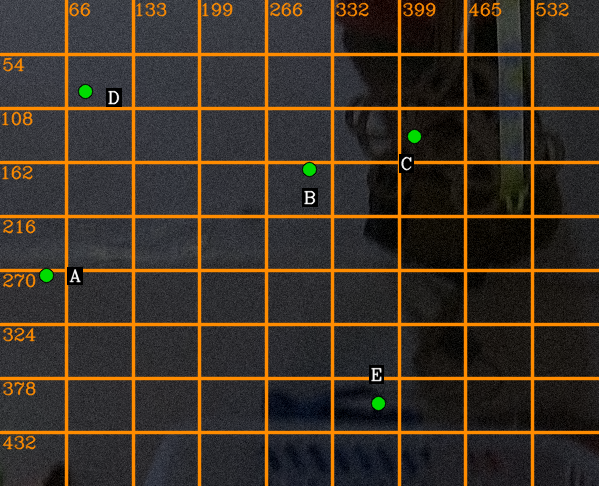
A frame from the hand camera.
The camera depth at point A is 108.2 centimeters.
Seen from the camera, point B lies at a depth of 112.2 centimeters.
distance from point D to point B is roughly 40.4 centimeters
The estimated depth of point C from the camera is 91.1 centimeters.
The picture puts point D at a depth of 110.2 centimeters.
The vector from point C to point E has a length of 45.6 centimeters.
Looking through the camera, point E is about 110.3 centimeters away.
